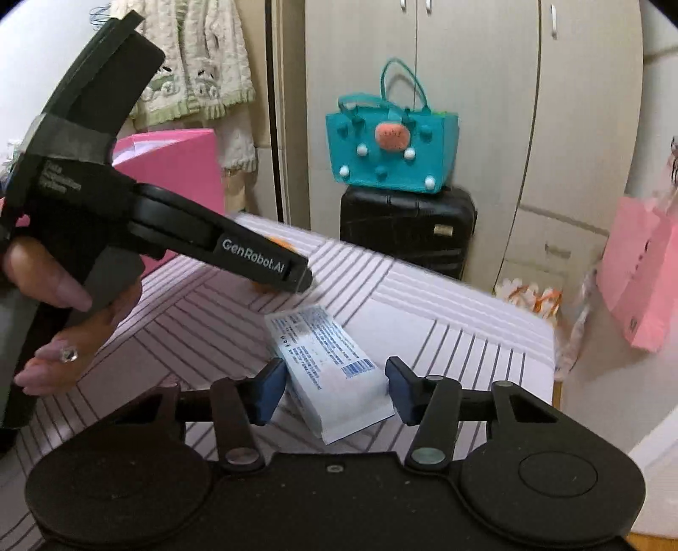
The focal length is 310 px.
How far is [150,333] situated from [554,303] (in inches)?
41.10

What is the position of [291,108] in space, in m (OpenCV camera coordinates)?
(-0.165, -0.718, 1.063)

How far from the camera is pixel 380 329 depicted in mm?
212

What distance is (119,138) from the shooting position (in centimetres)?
73.9

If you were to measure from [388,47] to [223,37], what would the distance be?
22.59 inches

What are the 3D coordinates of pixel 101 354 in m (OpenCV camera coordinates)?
(-0.169, 0.044, 0.182)

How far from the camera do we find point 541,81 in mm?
563

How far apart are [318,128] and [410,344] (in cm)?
92.3

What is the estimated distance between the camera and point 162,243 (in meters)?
0.104

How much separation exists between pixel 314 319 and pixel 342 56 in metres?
0.936

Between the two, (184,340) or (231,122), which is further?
(231,122)

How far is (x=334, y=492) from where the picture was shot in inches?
1.86

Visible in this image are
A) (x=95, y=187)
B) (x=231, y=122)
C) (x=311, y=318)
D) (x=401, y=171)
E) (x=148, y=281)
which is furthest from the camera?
(x=231, y=122)

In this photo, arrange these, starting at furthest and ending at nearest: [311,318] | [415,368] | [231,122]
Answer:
[231,122], [415,368], [311,318]

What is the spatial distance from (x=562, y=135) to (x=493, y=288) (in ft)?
1.871

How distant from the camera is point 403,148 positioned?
674mm

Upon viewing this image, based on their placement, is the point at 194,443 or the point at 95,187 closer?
the point at 95,187

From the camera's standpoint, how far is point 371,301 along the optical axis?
0.767 feet

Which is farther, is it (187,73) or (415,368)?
(187,73)

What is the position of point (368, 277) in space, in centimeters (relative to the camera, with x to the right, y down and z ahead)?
(2.9, -1.3, 25.8)

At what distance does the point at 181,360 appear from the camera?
0.605 feet

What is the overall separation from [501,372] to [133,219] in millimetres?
214

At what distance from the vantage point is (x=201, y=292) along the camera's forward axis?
23.9 cm
